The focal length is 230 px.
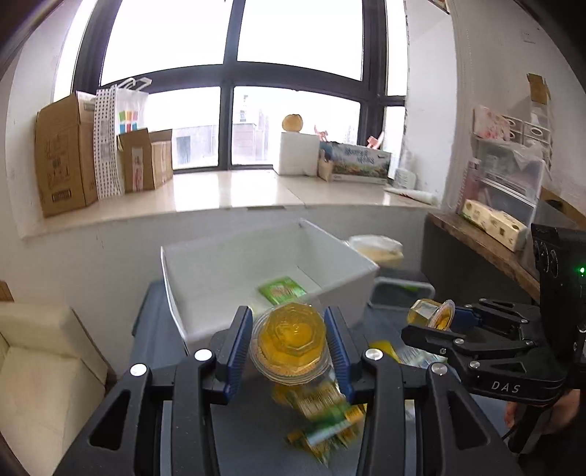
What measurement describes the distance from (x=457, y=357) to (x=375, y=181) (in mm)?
939

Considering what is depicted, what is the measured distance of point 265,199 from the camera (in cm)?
56.1

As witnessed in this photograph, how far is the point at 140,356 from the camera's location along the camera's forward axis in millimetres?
271

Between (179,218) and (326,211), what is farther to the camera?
(326,211)

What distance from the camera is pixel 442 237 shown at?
2.526 feet

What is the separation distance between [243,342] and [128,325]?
68.4 cm

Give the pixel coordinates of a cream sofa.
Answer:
(40, 363)

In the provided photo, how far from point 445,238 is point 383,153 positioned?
45.2cm

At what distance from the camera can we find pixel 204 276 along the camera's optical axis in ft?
1.297

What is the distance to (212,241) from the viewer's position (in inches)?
14.86

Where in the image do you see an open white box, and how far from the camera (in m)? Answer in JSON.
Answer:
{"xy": [264, 270], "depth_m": 0.467}

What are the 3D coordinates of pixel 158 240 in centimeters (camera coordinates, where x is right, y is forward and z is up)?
(-30.8, 46.9, 3.0)

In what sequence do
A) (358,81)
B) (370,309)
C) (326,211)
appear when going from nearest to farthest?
(370,309) < (326,211) < (358,81)

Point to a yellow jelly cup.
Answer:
(288,339)

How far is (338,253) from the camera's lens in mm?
401

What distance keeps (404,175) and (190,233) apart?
0.810 metres

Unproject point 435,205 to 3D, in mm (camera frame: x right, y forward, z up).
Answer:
(555, 710, 182)

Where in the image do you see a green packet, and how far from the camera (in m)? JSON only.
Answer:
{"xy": [282, 289], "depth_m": 0.427}

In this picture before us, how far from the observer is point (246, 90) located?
81.6 cm

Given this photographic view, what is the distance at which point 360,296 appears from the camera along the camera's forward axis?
335mm

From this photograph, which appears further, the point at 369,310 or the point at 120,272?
the point at 120,272
